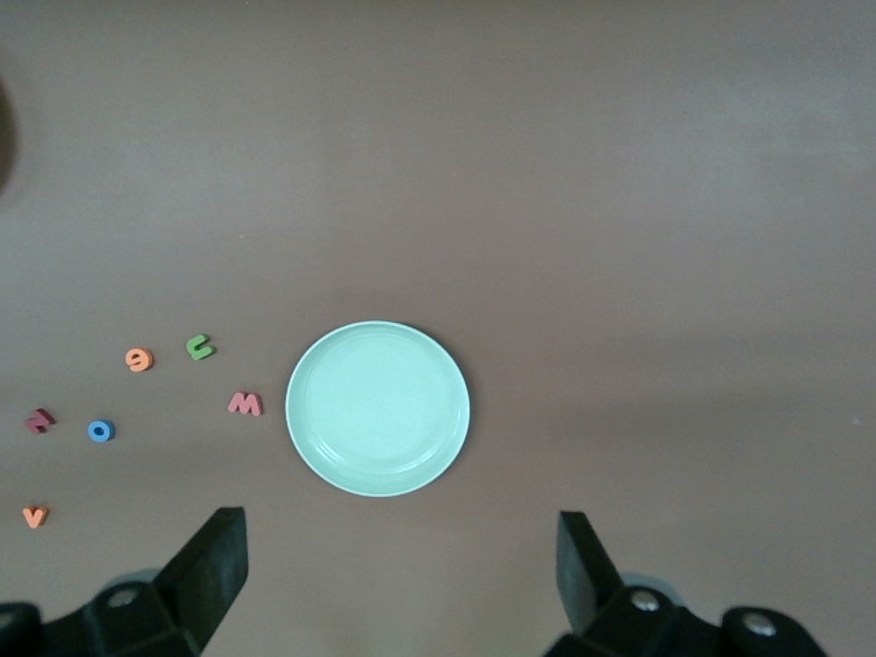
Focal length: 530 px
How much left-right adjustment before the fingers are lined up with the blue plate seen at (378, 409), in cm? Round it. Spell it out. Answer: Six centimetres left
